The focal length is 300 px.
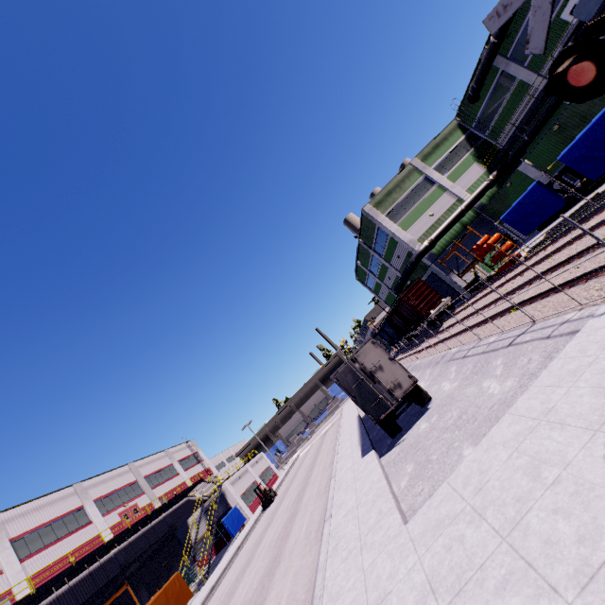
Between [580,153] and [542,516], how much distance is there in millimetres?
17058

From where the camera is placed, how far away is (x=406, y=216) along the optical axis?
112 feet

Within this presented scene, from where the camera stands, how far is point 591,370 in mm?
5398

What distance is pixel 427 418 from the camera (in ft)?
41.0

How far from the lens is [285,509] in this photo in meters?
21.5

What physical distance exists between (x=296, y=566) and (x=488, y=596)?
31.0 feet

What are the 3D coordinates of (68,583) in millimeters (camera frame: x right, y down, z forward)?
(-17596, 21150, 22750)

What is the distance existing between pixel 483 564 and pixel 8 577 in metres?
33.2

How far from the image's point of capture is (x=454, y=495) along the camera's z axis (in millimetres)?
5777

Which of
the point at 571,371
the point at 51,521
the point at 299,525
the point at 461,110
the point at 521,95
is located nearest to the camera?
the point at 571,371

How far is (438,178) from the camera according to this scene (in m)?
34.5

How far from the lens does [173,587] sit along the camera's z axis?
68.3ft

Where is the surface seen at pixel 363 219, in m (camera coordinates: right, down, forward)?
(7.51, -10.19, 37.25)

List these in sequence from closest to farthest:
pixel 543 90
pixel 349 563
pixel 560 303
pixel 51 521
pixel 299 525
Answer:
pixel 349 563 < pixel 560 303 < pixel 299 525 < pixel 543 90 < pixel 51 521

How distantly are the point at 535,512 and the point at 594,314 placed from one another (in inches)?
226

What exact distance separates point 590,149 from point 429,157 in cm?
2434

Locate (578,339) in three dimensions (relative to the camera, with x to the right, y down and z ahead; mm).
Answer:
(6006, 814, 6594)

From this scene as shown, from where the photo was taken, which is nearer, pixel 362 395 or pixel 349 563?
pixel 349 563

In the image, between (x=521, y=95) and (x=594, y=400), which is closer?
(x=594, y=400)

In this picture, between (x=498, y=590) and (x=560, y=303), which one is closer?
(x=498, y=590)

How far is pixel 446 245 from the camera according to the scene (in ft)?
107

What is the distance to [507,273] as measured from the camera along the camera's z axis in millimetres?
21250

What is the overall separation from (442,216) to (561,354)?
100ft
